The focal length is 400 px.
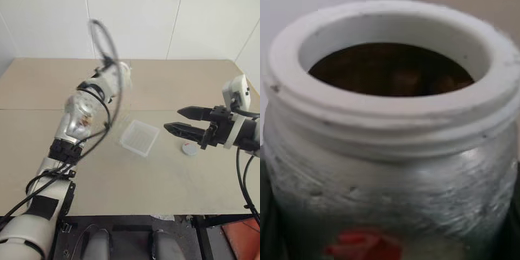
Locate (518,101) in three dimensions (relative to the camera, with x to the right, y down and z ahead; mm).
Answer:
(19, -4, 61)

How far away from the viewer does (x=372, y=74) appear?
0.073 m

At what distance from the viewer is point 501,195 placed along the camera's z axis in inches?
2.62

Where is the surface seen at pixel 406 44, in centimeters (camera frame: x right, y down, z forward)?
(0.3, -1.5, 7.1)

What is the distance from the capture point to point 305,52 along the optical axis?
64 mm

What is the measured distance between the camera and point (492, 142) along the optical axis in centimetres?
6.0

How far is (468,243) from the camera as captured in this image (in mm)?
66

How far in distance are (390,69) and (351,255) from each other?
0.110ft

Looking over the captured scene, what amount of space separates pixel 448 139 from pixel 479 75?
0.65 inches

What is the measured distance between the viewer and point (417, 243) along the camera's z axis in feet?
0.202

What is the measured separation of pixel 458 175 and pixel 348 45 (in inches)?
1.17

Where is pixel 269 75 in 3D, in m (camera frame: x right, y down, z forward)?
(-0.018, -0.008, 0.058)

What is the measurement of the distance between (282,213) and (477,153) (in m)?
0.034

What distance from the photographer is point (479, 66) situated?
0.066 m

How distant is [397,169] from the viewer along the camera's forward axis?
2.20 inches

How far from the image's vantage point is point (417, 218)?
5.9cm

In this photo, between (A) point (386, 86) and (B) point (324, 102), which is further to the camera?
(A) point (386, 86)

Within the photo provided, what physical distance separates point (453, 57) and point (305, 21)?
0.026 meters
